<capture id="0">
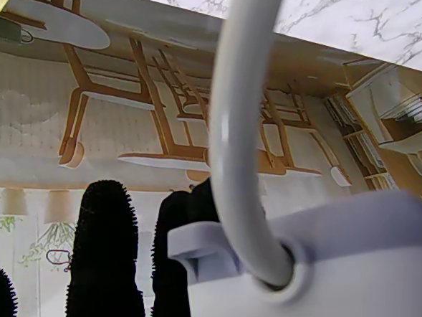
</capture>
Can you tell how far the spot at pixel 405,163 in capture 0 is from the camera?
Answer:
The depth is 41.0 inches.
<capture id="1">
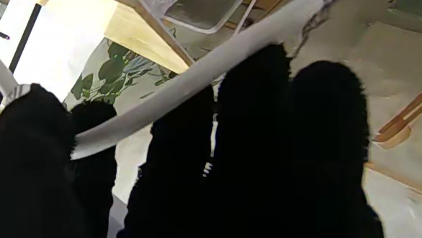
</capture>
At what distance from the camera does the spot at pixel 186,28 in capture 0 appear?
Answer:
Maybe 35.6 inches.
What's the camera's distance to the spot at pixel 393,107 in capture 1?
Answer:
25.6 inches.
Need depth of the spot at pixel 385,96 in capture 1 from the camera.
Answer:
Around 26.1 inches.
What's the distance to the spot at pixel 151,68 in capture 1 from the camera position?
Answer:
The spot at pixel 151,68 in capture 1 sits about 36.3 inches away.
